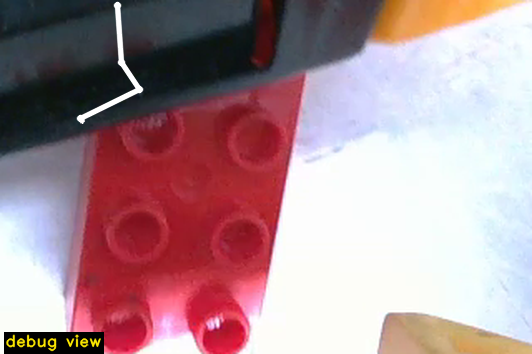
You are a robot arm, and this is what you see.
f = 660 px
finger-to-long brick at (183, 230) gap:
19 millimetres.
